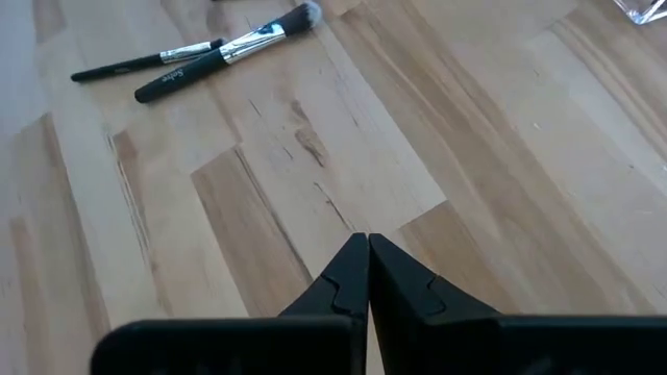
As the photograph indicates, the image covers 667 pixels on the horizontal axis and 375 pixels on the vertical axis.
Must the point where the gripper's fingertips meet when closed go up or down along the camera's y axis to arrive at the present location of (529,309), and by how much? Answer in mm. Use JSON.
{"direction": "down", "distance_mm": 42}

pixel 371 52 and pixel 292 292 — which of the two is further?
pixel 371 52

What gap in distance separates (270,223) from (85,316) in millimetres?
140

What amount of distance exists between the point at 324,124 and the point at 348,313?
167 mm

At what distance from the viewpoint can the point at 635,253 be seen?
0.530 feet

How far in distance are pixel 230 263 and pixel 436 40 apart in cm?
18.8

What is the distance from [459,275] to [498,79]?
11.5 centimetres

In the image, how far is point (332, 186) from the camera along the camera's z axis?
8.00 inches

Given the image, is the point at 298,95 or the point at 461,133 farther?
the point at 298,95

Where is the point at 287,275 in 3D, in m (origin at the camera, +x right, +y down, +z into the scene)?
(-0.031, 0.051, 0.197)

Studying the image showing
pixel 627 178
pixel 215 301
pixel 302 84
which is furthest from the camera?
pixel 302 84

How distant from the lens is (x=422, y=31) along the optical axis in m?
0.214

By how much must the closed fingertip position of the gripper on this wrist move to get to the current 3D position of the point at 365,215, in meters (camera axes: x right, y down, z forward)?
(0.004, -0.003, 0.086)

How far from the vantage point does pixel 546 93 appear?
18.8cm

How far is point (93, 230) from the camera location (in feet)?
0.766

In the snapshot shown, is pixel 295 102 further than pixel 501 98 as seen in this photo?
Yes

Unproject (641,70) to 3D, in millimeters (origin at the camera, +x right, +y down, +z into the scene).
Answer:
(162, -63, 180)

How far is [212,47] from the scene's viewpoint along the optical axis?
24.1cm

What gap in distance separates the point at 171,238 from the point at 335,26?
0.178 meters

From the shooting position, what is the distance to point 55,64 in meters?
0.280

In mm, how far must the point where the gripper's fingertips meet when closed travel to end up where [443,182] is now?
96

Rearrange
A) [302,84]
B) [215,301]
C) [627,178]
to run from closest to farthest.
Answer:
[627,178] → [215,301] → [302,84]

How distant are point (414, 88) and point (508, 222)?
95mm

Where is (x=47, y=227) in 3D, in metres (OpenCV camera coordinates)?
(-0.213, 0.029, 0.243)

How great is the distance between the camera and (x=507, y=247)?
0.573ft

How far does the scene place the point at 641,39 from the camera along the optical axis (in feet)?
0.603

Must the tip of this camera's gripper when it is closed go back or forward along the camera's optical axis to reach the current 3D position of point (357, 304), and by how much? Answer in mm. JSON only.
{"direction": "back", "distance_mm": 47}
